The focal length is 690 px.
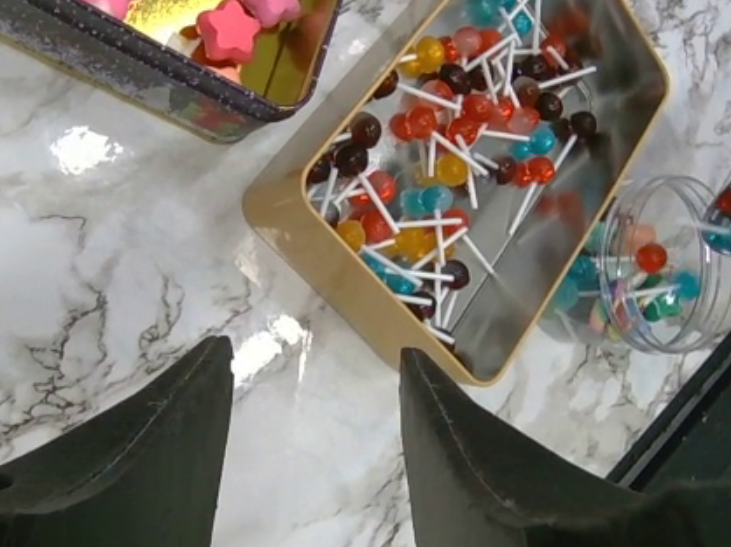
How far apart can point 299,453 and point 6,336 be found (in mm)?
120

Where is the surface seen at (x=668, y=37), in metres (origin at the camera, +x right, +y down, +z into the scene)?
(0.184, -0.143, 0.420)

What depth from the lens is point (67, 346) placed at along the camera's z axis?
0.231 metres

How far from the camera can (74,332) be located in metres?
0.232

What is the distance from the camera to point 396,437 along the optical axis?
303 mm

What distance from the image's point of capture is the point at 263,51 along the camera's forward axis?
269 mm

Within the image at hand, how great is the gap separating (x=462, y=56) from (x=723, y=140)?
0.228 metres

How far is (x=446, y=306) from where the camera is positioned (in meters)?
0.317

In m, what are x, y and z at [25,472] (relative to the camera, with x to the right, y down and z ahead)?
(-0.040, 0.024, 0.079)

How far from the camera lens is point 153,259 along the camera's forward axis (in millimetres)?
248

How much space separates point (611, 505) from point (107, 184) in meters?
0.215

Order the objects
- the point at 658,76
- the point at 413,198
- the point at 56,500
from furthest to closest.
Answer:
1. the point at 658,76
2. the point at 413,198
3. the point at 56,500

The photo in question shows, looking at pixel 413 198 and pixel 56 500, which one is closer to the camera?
pixel 56 500

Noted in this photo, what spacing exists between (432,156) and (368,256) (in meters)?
0.060

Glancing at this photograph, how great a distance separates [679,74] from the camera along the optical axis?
425 millimetres

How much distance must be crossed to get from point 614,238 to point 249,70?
0.181 m

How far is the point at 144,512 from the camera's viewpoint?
0.082m

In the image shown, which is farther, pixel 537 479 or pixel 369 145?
pixel 369 145

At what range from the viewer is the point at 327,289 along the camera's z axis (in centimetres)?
27.5

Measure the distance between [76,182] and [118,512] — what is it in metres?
0.186

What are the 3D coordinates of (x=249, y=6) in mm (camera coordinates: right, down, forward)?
(-44, -101, 257)

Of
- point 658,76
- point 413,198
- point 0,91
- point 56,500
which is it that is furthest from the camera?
point 658,76

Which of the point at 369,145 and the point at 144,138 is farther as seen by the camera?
the point at 369,145
